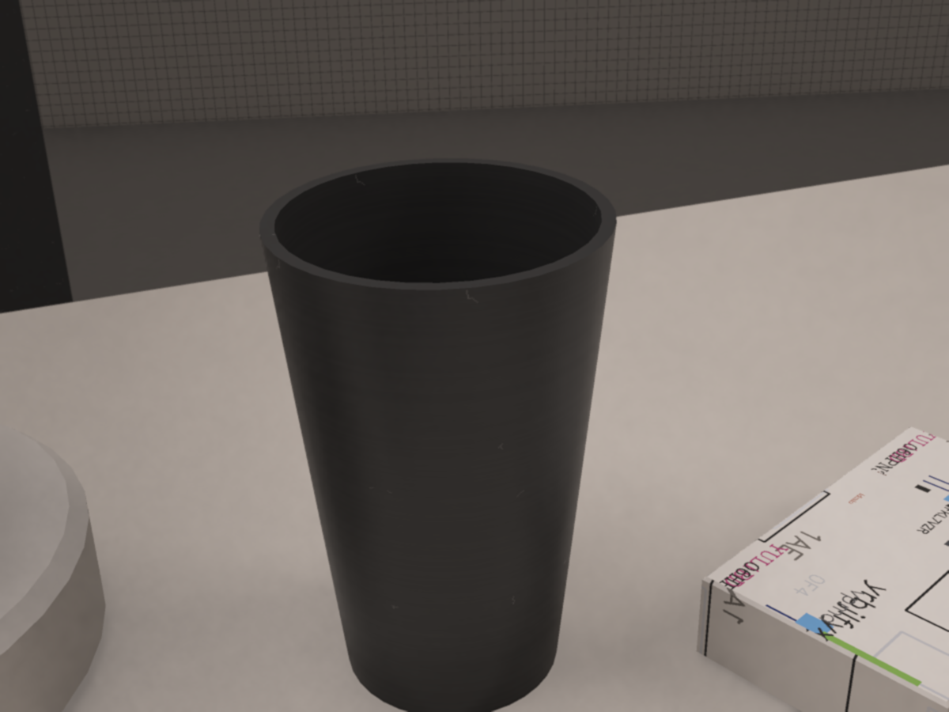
please estimate depth for the spot at x=614, y=187
(in cm) Answer in JSON. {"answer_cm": 324}
Less than 10 centimeters from the camera: is that where the cup at x=444, y=409 is? Answer in JSON. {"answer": false}
distance from camera to the spot at x=519, y=567 (cm)? Answer in JSON. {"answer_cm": 28}
Tell which is farther away: the spot at x=808, y=329 or the spot at x=412, y=431. Answer in JSON. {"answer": "spot at x=808, y=329"}
Give me the direct distance from the cup at x=444, y=409 to the spot at x=36, y=92. (in cm) Answer in JSON. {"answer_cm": 377}
